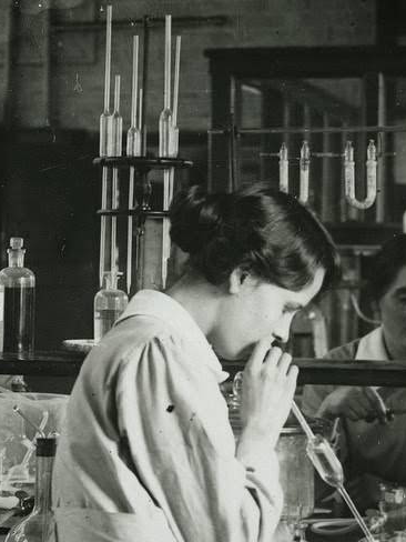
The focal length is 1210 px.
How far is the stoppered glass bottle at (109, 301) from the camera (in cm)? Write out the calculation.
Edge pixels: (112, 268), (94, 341)
Actual size: about 15.7 cm
Size in the image = sqrt((112 - 94)^2 + (341 - 268)^2) = 75 px
Distance from the camera = focal length * actual size / size in the image = 1210 * 15.7 / 75 = 253.3 cm
